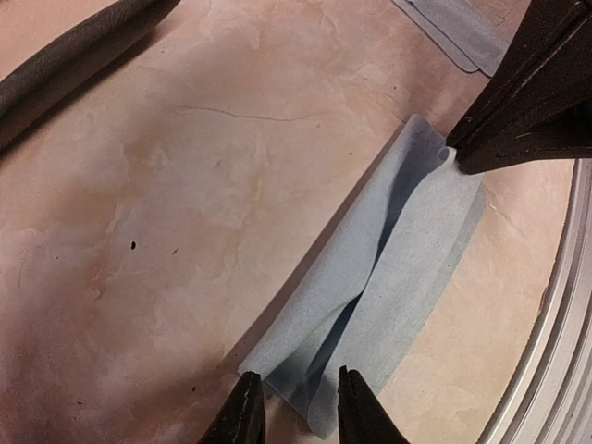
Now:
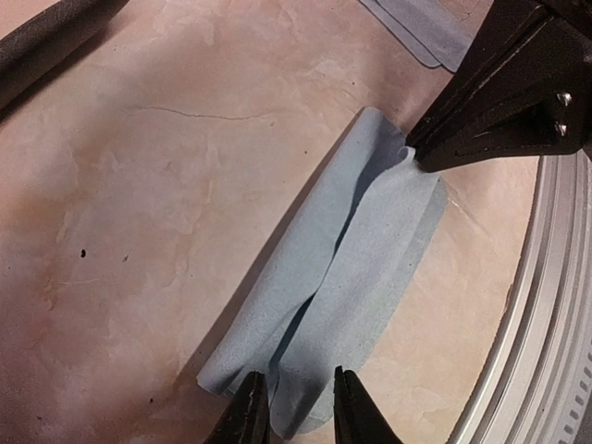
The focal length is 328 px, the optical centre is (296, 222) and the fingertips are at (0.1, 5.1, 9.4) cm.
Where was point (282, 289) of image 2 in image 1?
[328, 287]
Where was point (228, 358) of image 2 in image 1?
[270, 349]
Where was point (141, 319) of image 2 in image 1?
[188, 310]
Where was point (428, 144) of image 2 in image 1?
[470, 145]
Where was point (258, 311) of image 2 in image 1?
[303, 306]
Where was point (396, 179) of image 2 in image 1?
[438, 183]
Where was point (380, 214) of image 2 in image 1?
[423, 216]
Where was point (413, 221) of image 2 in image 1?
[454, 223]
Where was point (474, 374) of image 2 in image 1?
[506, 375]
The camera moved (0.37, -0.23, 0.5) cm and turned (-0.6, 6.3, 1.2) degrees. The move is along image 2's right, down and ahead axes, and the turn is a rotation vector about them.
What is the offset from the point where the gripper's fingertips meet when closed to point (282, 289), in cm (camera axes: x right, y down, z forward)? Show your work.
Match in image 1: (328, 287)
Lens distortion: too large to triangulate
Depth by eye ≈ 11.3 cm
Right of the camera = (x - centre x) × depth / focal length = (282 - 296) × 11.3 / 328 = -0.5 cm
Down from the camera = (y - centre y) × depth / focal length = (289 - 222) × 11.3 / 328 = 2.3 cm
From the fingertips = (right, down, depth) - fingertips = (-0.5, 2.3, 11.3) - (0.1, 5.1, 9.4) = (-0.6, -2.8, 1.9) cm
Would closing now pinch that exact spot? no
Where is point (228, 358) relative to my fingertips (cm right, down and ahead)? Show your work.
Match in image 1: (270, 349)
Lens distortion: too large to triangulate
Depth by eye ≈ 10.0 cm
Right of the camera ≈ -2.2 cm
Down from the camera ≈ 4.5 cm
From the fingertips = (right, down, depth) - fingertips = (-2.2, 4.5, 10.0) - (0.1, 5.1, 9.4) = (-2.3, -0.6, 0.6) cm
Would closing now pinch that exact spot? maybe
